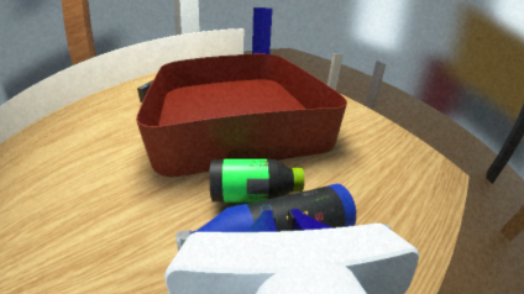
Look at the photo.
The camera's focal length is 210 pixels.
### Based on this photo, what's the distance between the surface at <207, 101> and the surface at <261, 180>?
13.0 inches.

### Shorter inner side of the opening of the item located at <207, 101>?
13.1 inches.

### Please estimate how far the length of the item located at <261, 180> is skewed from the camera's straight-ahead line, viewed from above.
84 degrees.

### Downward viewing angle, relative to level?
36 degrees.

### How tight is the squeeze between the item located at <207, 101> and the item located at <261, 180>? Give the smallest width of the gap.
0.8 inches.

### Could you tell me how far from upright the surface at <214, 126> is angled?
0 degrees.

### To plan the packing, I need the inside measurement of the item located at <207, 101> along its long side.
15.0 inches.

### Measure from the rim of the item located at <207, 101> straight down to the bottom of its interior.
3.3 inches.

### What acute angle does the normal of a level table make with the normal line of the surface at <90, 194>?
0 degrees.

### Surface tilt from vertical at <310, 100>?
0 degrees.

